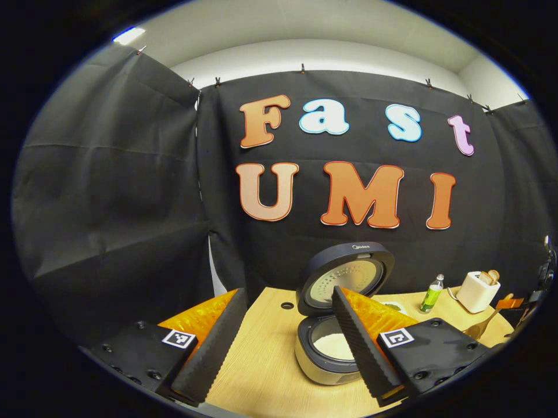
(1) Distance of the surface at 182,120 from the lens? Round it. Use a full sentence.
Solution: Seen from the camera, the surface at 182,120 lies at a depth of 87 cm.
(2) dist the surface at 163,278 to the surface at 379,103? Round it. Use a full sentence.
Solution: In the real scene, the surface at 163,278 and the surface at 379,103 are separated by 142 cm, point to point.
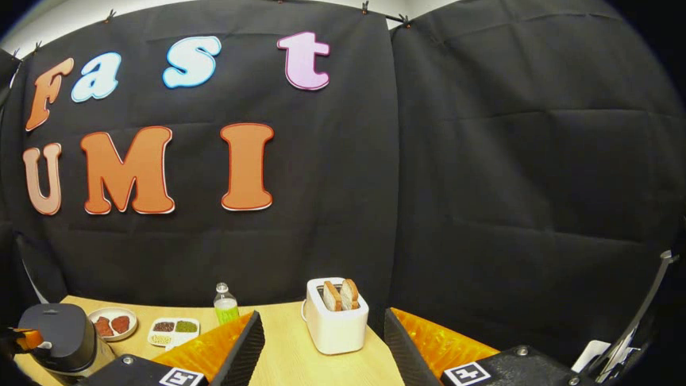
(3) Distance of the surface at 346,288 from the lens? Round it. Use a full sentence.
Solution: Seen from the camera, the surface at 346,288 lies at a depth of 57 cm.
(4) dist the surface at 290,252 to the surface at 122,316? Round it. Use a full sentence.
Solution: In the real scene, the surface at 290,252 and the surface at 122,316 are separated by 69 cm, point to point.
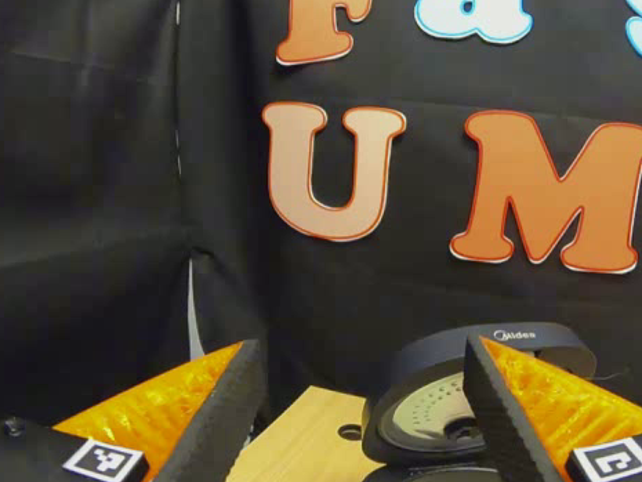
(5) Distance of the surface at 305,423 from the lens? Round it. Use a full sentence.
Solution: Seen from the camera, the surface at 305,423 lies at a depth of 84 cm.
(6) dist the surface at 80,354 to the surface at 599,129? Round it. Use a full sentence.
Solution: In the real scene, the surface at 80,354 and the surface at 599,129 are separated by 114 cm, point to point.
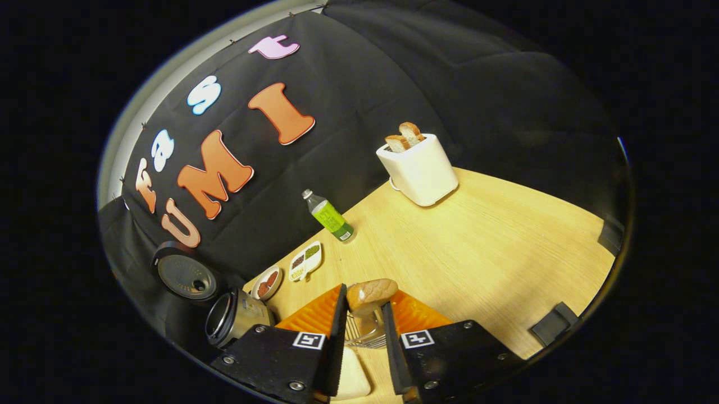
(7) Distance of the surface at 469,111 from the lens? Round it. Use a full sentence.
Solution: Seen from the camera, the surface at 469,111 lies at a depth of 52 cm.
(8) dist the surface at 292,166 to the surface at 357,242? Round it. Use a full sentence.
Solution: In the real scene, the surface at 292,166 and the surface at 357,242 are separated by 43 cm, point to point.
